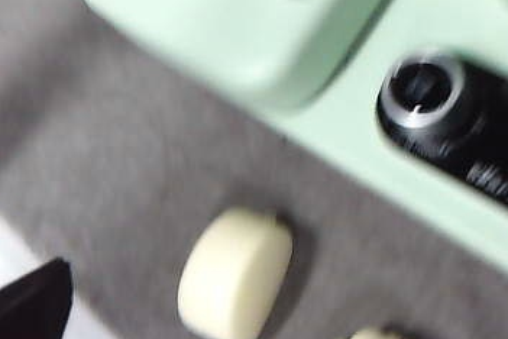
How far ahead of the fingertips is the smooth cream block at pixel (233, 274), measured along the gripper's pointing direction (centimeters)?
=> The smooth cream block at pixel (233, 274) is 15.2 cm ahead.
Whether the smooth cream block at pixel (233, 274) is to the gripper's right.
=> No.
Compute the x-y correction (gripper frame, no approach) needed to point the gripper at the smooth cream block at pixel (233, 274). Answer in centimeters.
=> Aligning the claw with the smooth cream block at pixel (233, 274) in the gripper's own frame takes 3.6 cm left and 10.3 cm down.
